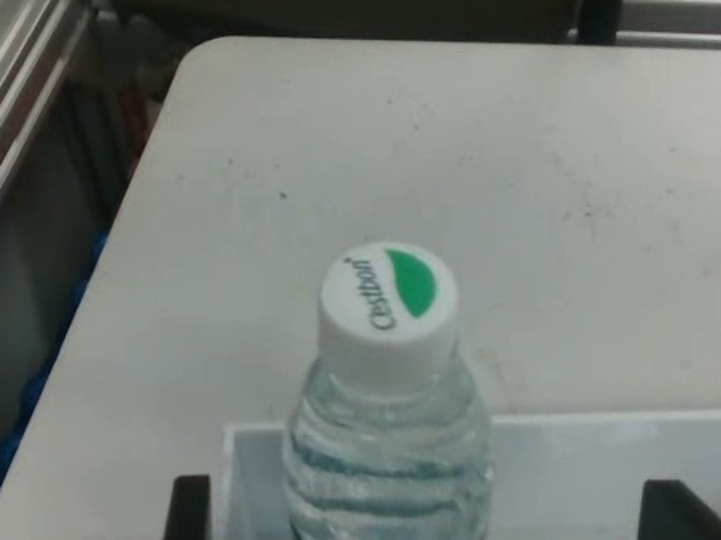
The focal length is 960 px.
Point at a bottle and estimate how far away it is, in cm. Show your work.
Location: (390, 457)
Edges: (282, 457), (488, 444)
Span in pixels = √((488 - 282)² + (457 - 444)²) = 206 px
Actual span ≈ 5.6 cm
Distance = focal length × actual span / span in pixels = 960 × 5.6 / 206 = 26.1 cm
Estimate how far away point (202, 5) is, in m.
0.665
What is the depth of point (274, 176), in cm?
53.3
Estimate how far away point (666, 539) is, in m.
0.163
